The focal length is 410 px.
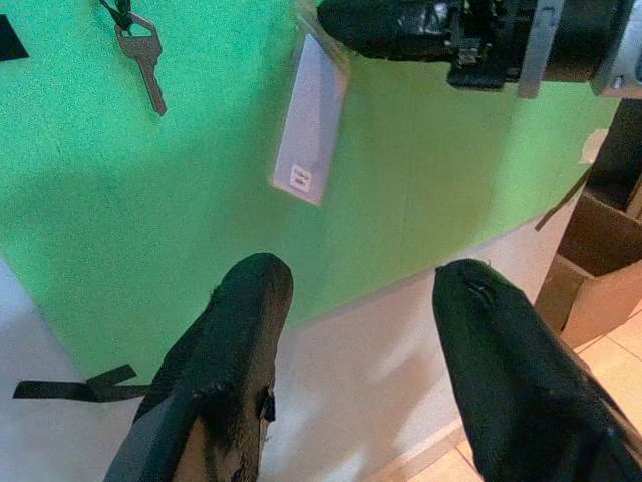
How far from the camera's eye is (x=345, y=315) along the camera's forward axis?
1.445 ft

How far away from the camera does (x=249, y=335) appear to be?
0.069m

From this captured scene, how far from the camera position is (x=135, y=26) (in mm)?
193

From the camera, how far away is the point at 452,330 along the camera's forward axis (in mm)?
87

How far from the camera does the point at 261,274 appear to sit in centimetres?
9.0

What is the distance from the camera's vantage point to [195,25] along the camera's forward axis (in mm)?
207

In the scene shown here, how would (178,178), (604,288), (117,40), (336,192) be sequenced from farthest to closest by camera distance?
(604,288)
(336,192)
(178,178)
(117,40)

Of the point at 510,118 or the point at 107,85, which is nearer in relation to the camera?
the point at 107,85

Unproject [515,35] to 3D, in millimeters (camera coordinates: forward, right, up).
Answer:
(187, 88, 94)

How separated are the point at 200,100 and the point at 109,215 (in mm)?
86

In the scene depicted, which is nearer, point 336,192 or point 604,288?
point 336,192

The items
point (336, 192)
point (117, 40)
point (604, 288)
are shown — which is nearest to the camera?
point (117, 40)

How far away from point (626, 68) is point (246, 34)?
185 millimetres

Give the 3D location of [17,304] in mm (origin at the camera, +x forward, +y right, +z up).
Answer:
(246, -186, -39)

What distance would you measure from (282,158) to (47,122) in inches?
5.24

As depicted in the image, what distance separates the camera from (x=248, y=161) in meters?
0.267

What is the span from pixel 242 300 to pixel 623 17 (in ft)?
0.654

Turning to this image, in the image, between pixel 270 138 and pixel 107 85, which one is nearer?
pixel 107 85

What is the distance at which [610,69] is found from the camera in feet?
0.598

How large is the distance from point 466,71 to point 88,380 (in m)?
0.332

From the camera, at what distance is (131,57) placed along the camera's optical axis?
20.0cm

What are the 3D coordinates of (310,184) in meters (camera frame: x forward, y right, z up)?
(0.301, -0.010, 0.041)

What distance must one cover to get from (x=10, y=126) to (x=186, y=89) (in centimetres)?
8.4
